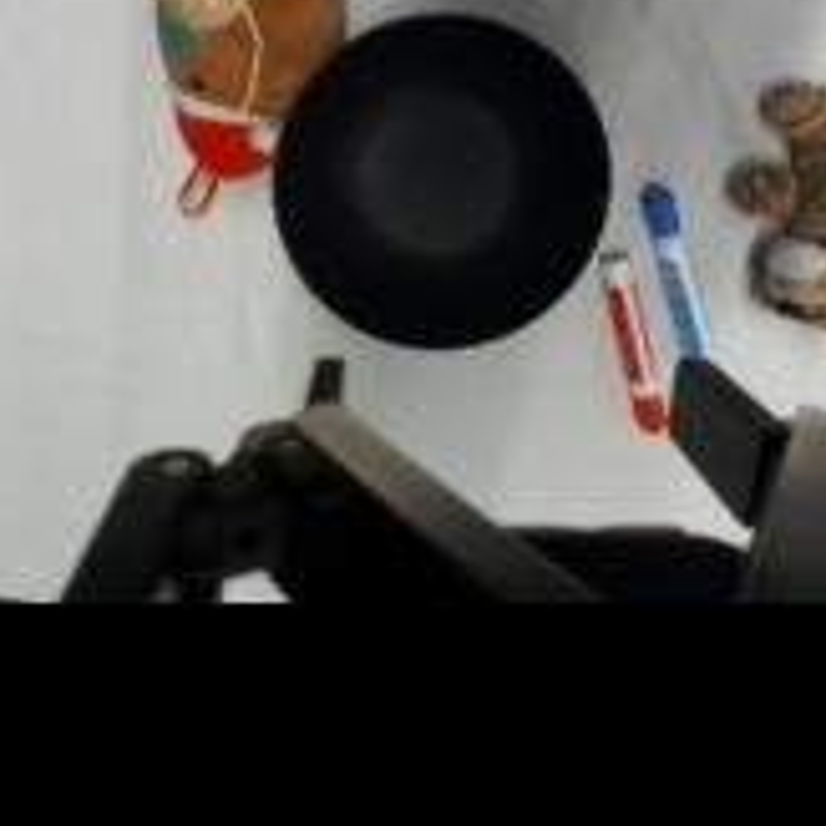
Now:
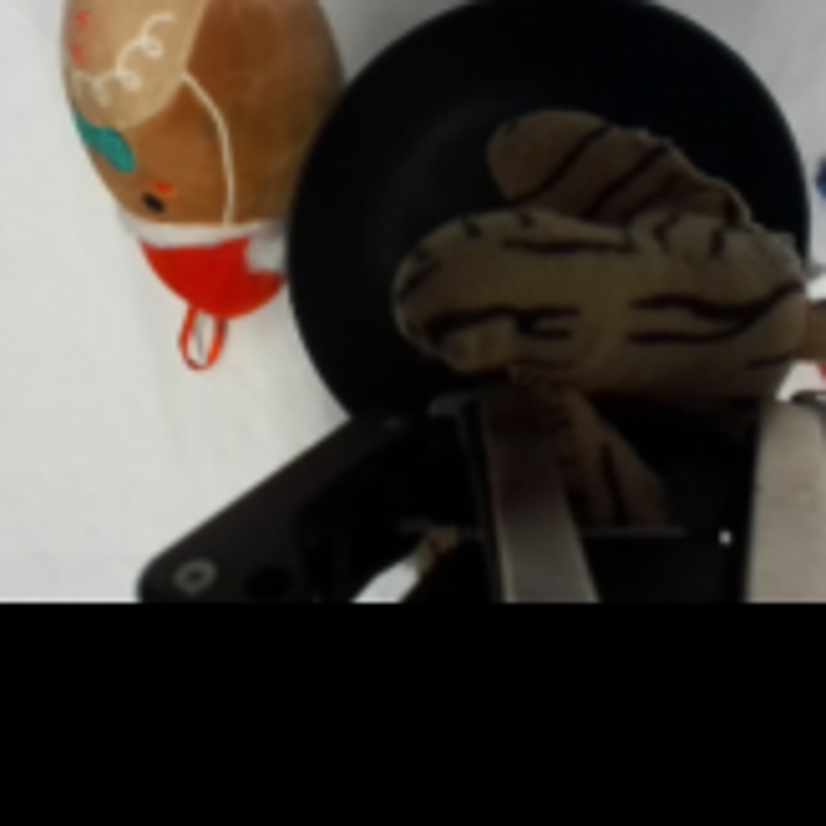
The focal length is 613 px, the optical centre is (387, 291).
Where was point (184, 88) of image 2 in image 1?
[241, 14]
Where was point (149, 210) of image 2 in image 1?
[192, 88]
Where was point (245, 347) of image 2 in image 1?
[225, 210]
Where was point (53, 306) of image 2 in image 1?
[89, 143]
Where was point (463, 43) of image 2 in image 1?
[428, 37]
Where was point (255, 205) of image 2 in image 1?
[264, 104]
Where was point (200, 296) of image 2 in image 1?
[207, 157]
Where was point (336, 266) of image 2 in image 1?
[307, 164]
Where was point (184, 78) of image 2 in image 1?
[243, 8]
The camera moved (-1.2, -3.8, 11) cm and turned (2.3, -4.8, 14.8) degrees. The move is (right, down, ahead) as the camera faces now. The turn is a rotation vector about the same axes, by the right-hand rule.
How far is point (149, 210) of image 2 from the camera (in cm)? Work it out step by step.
Same point in image 1: (192, 88)
Lens distortion: small
Without the rotation = (192, 88) rotated by (-2.3, 4.8, -14.8) degrees = (208, 167)
Shift in x = 208 − 149 = 59 px
Pixels from centre = 208 − 387 = -179 px
Depth = (focal length × move right − pixels from centre × move ahead) / shift = (613 × (-1.2) − (-179) × 11) / 59 = (-735.6 − (-1969)) / 59 = 1233.4 / 59 = 20.9 cm
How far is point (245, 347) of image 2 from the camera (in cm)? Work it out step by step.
Same point in image 1: (225, 210)
Lens distortion: small
Without the rotation = (225, 210) rotated by (-2.3, 4.8, -14.8) degrees = (267, 272)
Shift in y = 272 − 347 = -75 px
Pixels from centre = 272 − 291 = -19 px
Depth = (focal length × move down − pixels from centre × move ahead) / shift = (613 × (-3.8) − (-19) × 11) / (-75) = (-2329.4 − (-209)) / (-75) = -2120.4 / (-75) = 28.3 cm
